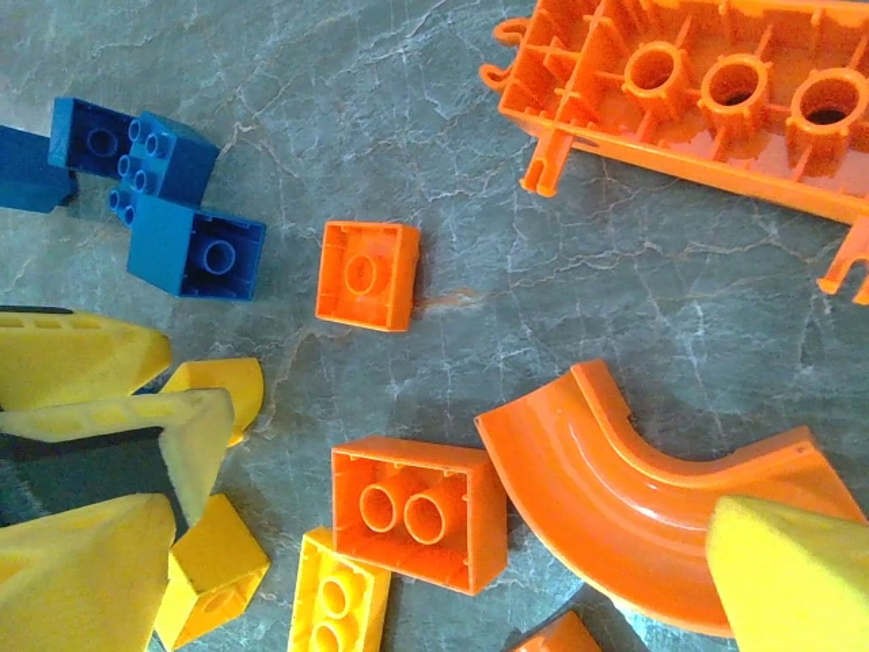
Q1. If the orange two-stud brick at pixel 413,515 started tipping sideways toward the orange arch, which side of the orange two-stud brick at pixel 413,515, right or left as the camera sees it, would need a brace?
A1. right

Q2. Which horizontal direction in the camera image points from the orange two-stud brick at pixel 413,515 toward the orange arch: left or right?
A2. right

Q3. Hit the long orange plate at pixel 693,94 sideways toward the nearest side edge of the frame. Which way is that, right or left?
A3. right

